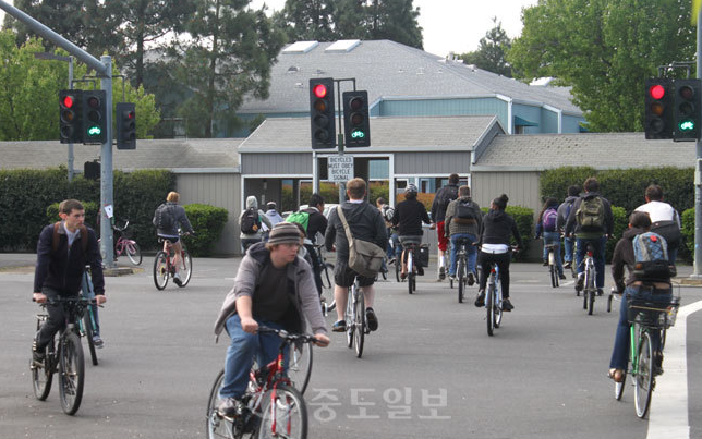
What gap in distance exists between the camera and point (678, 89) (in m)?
18.0

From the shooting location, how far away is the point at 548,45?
158 ft

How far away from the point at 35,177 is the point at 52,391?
23097mm

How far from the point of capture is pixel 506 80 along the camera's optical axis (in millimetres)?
57147

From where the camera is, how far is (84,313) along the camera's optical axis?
9034 mm

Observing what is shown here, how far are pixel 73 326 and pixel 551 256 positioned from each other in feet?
39.1

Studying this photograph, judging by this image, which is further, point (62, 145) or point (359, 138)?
point (62, 145)

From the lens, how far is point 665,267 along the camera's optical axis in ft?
27.0

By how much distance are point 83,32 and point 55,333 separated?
52.9 meters

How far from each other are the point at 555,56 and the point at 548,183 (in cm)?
2316

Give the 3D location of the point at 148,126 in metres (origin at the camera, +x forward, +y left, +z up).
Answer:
(50.54, 10.18, 4.67)

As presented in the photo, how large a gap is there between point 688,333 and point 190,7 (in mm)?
47062

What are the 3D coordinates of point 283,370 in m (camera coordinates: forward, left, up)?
(6.07, 0.41, -0.92)

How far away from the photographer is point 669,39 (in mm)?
44297

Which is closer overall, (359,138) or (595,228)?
(595,228)

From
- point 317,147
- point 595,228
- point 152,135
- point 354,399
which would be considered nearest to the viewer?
point 354,399

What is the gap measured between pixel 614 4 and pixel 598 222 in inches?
1290

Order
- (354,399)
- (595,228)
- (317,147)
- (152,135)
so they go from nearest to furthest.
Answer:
(354,399) → (595,228) → (317,147) → (152,135)

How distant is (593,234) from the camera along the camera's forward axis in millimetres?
14535

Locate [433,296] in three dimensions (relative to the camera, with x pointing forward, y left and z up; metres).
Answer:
(16.86, -1.38, -1.30)

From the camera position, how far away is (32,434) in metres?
7.32

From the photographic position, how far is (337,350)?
1132 centimetres

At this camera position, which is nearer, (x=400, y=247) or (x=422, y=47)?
(x=400, y=247)
